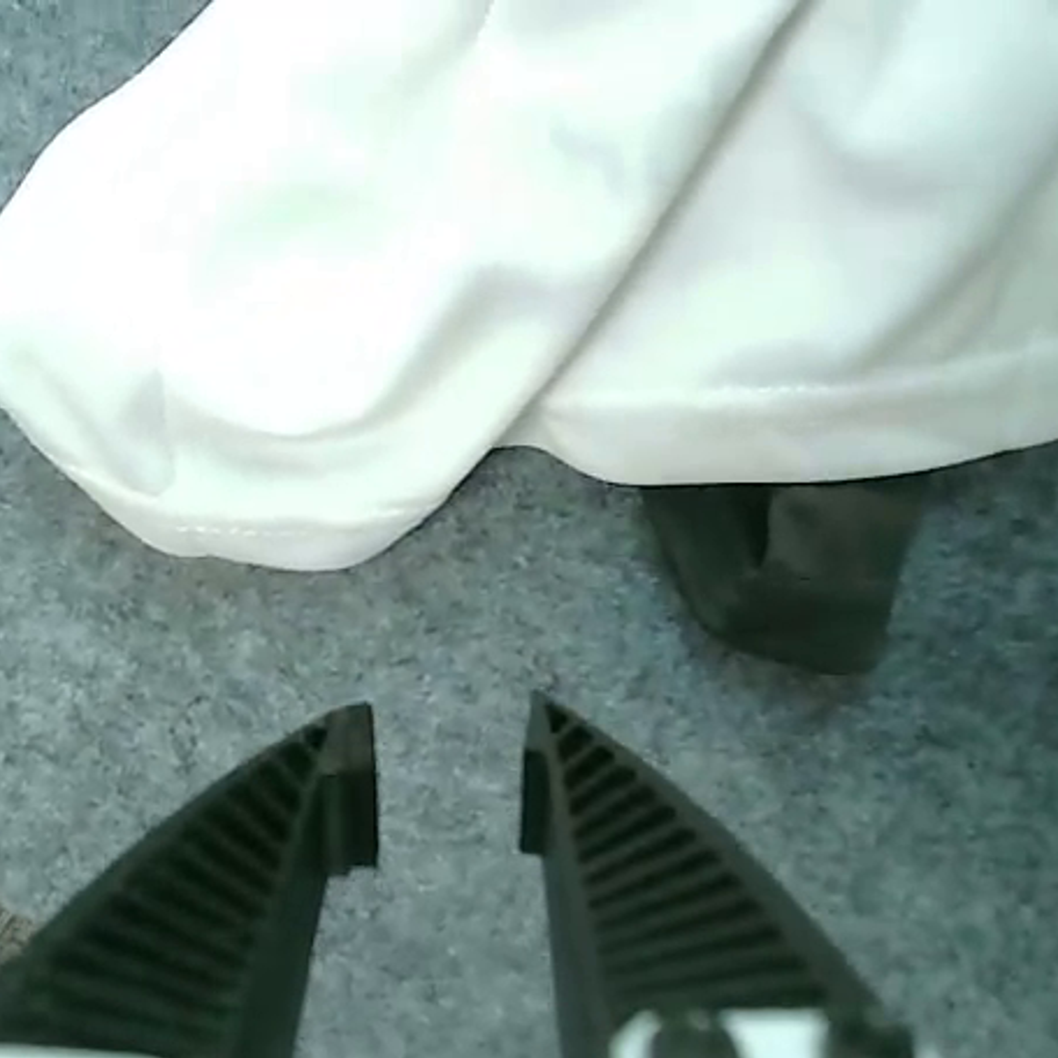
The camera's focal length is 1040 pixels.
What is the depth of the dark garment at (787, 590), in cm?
18.9
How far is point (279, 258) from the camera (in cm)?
17.4
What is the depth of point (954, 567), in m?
0.193
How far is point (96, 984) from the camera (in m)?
0.086
